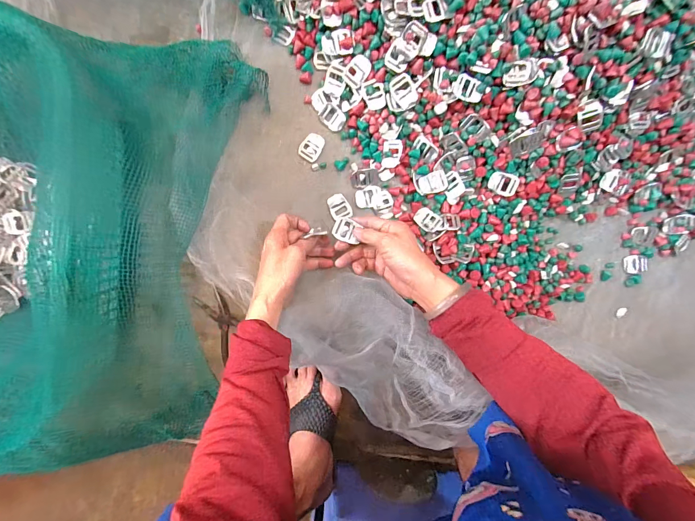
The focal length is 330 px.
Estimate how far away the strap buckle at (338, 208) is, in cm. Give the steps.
Opposite edges: (335, 193), (343, 217)
Real span ≈ 3.7 cm
Apparent span = sqrt((343 - 335)^2 + (217 - 193)^2) = 25 px
Distance = focal length * real span / apparent span = 330 * 3.7 / 25 = 48.8 cm
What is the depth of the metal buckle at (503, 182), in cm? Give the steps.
Opposite edges: (489, 178), (517, 188)
Real span ≈ 4.3 cm
Apparent span = sqrt((517 - 489)^2 + (188 - 178)^2) = 30 px
Distance = focal length * real span / apparent span = 330 * 4.3 / 30 = 47.3 cm
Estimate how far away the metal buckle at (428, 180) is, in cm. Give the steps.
Opposite edges: (415, 189), (446, 178)
Real span ≈ 4.8 cm
Apparent span = sqrt((446 - 415)^2 + (189 - 178)^2) = 33 px
Distance = focal length * real span / apparent span = 330 * 4.8 / 33 = 48.0 cm
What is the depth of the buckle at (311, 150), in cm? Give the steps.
Opposite edges: (319, 134), (303, 159)
Real span ≈ 4.3 cm
Apparent span = sqrt((319 - 303)^2 + (159 - 134)^2) = 30 px
Distance = focal length * real span / apparent span = 330 * 4.3 / 30 = 47.3 cm
